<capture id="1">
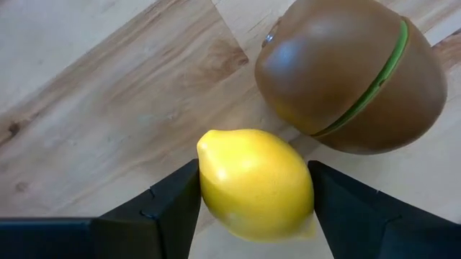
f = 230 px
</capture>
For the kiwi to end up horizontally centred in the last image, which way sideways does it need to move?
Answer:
left
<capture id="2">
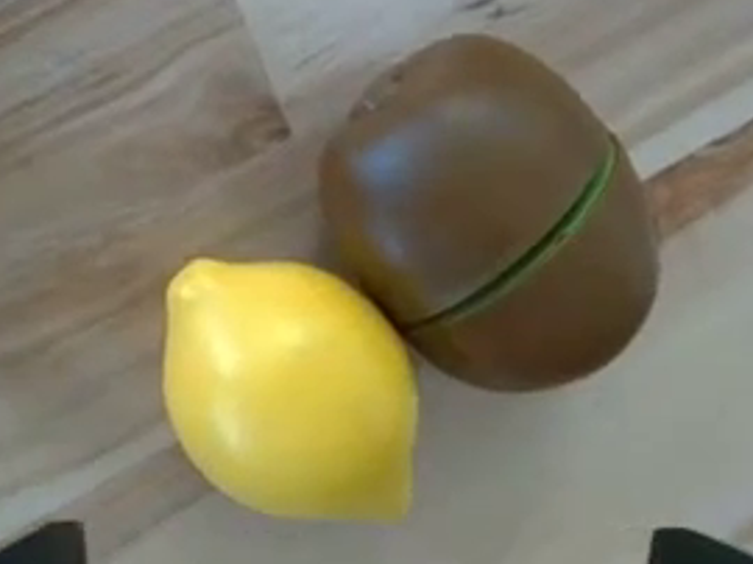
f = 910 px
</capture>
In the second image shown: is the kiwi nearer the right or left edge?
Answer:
right
